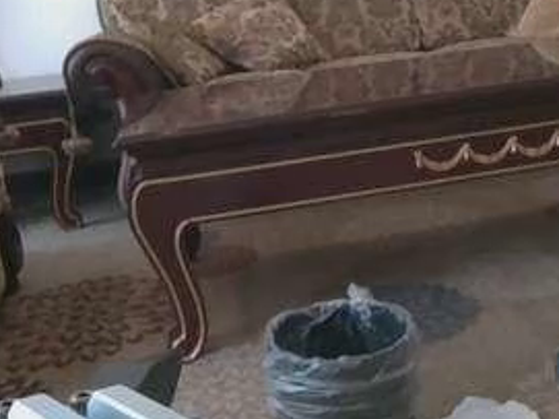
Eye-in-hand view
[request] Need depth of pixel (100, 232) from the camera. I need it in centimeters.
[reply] Around 288.7 cm.
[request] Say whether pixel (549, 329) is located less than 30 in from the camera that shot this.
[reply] No.
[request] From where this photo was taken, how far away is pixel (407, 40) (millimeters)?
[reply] Around 3406 mm.
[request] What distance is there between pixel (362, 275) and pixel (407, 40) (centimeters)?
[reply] Around 158.7 cm.
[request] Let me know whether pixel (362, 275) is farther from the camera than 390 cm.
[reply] No.
